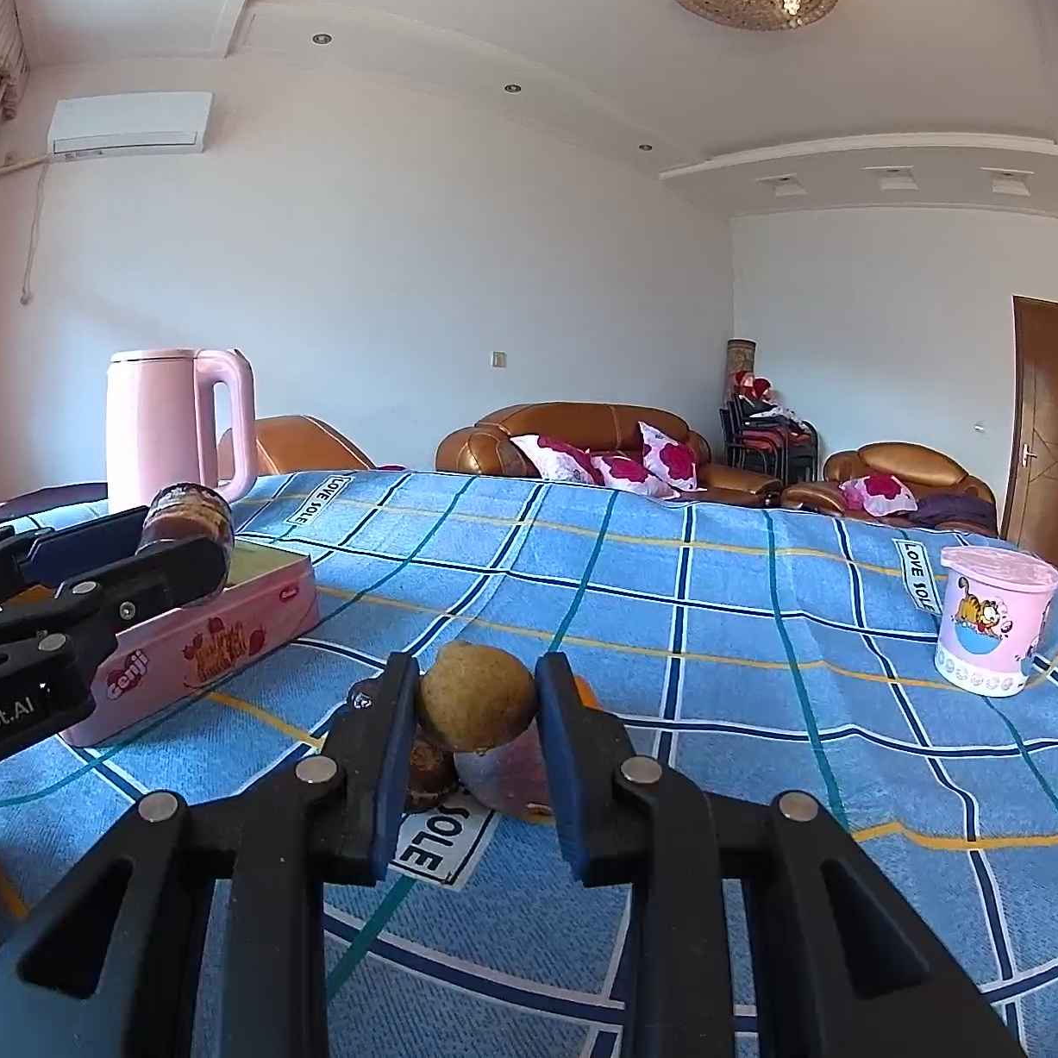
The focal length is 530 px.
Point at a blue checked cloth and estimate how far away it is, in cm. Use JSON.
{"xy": [760, 651], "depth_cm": 30.6}
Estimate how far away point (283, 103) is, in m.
1.921
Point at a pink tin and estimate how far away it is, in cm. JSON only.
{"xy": [171, 654], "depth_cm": 24.3}
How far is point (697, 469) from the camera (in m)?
3.266
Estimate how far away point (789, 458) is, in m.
3.367
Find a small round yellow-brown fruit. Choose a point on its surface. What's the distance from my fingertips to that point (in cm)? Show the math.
Where the fingertips would meet: pixel (476, 676), depth ≈ 12.9 cm
Small round yellow-brown fruit: pixel (477, 698), depth ≈ 10.8 cm
Forward = object depth − fingertip depth = 10.8 − 12.9 = -2.1 cm
Right of the fingertips ≈ 0.0 cm
Down from the fingertips ≈ -0.1 cm
Total distance = √(forward² + right² + down²) = √((-2.1)² + 0.0² + (-0.1)²) = 2.1 cm
